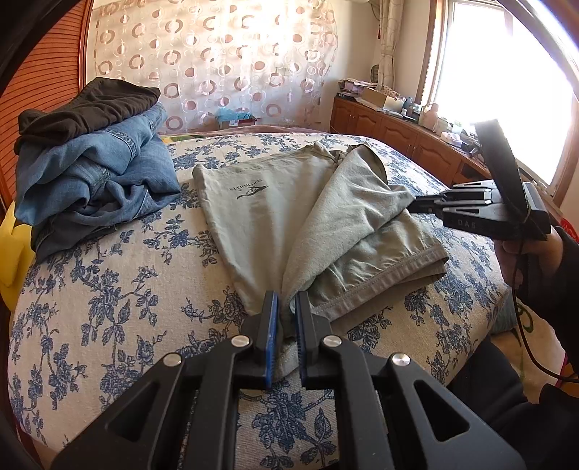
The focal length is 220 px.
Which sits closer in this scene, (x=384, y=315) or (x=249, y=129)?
(x=384, y=315)

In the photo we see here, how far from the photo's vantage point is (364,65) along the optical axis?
1740 mm

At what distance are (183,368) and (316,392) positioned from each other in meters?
0.08

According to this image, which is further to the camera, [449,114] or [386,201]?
[449,114]

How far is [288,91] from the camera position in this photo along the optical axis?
175.2 cm

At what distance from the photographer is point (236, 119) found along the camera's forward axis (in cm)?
170.1

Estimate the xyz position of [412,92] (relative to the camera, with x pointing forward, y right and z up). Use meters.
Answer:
(1.461, 1.134, 1.357)

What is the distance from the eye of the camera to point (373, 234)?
0.19 metres

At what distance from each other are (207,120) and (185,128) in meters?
0.21

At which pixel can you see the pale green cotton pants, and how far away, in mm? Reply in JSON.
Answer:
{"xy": [275, 216], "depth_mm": 206}

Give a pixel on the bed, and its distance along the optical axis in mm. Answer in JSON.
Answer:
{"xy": [109, 307], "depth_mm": 120}

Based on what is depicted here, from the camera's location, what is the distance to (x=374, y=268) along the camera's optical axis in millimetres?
154

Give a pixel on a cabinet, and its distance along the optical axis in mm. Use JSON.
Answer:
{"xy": [398, 137], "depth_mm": 1383}

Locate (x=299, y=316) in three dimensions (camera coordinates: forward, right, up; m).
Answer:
(0.096, 0.005, -0.034)

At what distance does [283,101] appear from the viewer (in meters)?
1.81

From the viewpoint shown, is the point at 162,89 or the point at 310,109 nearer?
the point at 162,89

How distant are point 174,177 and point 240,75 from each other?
1.92 metres

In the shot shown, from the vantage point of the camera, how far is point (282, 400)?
0.325ft

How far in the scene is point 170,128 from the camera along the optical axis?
1.62m

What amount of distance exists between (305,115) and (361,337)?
2.26 meters
